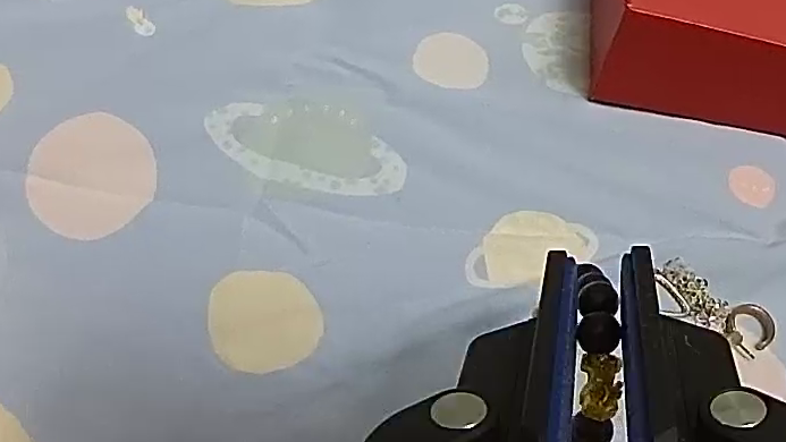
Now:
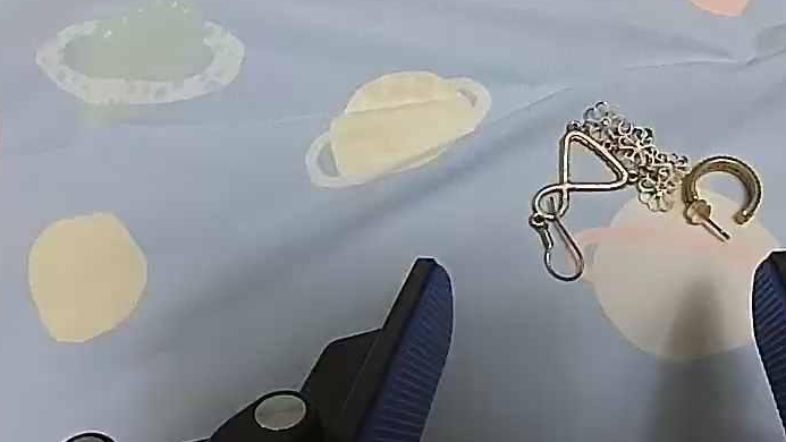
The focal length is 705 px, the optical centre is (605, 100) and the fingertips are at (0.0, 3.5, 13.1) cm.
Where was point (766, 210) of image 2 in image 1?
[776, 343]
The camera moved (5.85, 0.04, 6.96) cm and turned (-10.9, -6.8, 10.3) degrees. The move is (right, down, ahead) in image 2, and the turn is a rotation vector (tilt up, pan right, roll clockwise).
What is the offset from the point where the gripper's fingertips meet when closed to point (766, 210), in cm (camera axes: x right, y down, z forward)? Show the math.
In image 1: (776, 343)
Lens distortion: too large to triangulate
Estimated depth ~ 15.9 cm
Right of the camera = (x - centre x) * depth / focal length = (766 - 605) * 15.9 / 705 = 3.6 cm
Down from the camera = (y - centre y) * depth / focal length = (210 - 100) * 15.9 / 705 = 2.5 cm
From the fingertips = (right, down, depth) - fingertips = (3.6, 2.5, 15.9) - (0.0, 3.5, 13.1) = (3.6, -1.0, 2.8) cm
Between the fingers? no
